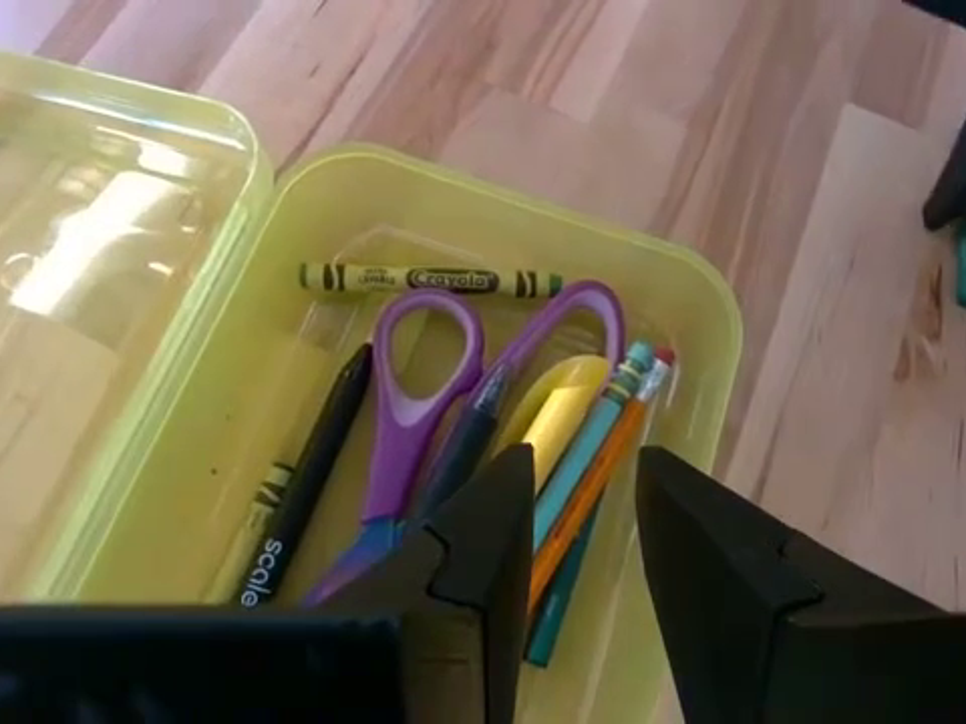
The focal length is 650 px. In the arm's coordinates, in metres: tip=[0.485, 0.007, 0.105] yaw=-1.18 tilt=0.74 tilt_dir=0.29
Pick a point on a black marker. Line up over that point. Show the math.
Black marker: at (300, 501)
Going straight down, the gripper lands at: (547, 541)
Gap right in the picture ~ -0.070 m
Gap up in the picture ~ 0.011 m
Picture right, in the arm's axes = (cos(yaw), sin(yaw)) = (cos(-1.18), sin(-1.18)) = (0.381, -0.925)
Picture up, in the arm's axes = (-sin(yaw), cos(yaw)) = (0.925, 0.381)
Move = gap right * picture right + gap up * picture up = -0.070 * (0.381, -0.925) + 0.011 * (0.925, 0.381) = (-0.016, 0.069) m
Goal = tip + move = (0.485, 0.007) + (-0.016, 0.069) = (0.469, 0.076) m
Distance to move = sqrt((-0.016)**2 + 0.069**2) = 0.071 m
Already lined up (within 0.02 m)? 0.071 >= 0.02, so no
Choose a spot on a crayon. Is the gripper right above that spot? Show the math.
Crayon: at (431, 280)
Going straight down, the gripper lands at: (547, 541)
Gap right in the picture ~ -0.036 m
Gap up in the picture ~ 0.080 m
Picture right, in the arm's axes = (cos(yaw), sin(yaw)) = (cos(-1.18), sin(-1.18)) = (0.381, -0.925)
Picture up, in the arm's axes = (-sin(yaw), cos(yaw)) = (0.925, 0.381)
Move = gap right * picture right + gap up * picture up = -0.036 * (0.381, -0.925) + 0.080 * (0.925, 0.381) = (0.060, 0.064) m
Goal = tip + move = (0.485, 0.007) + (0.060, 0.064) = (0.545, 0.071) m
Distance to move = sqrt(0.060**2 + 0.064**2) = 0.088 m
Lined up (within 0.02 m)? 0.088 >= 0.02, so no
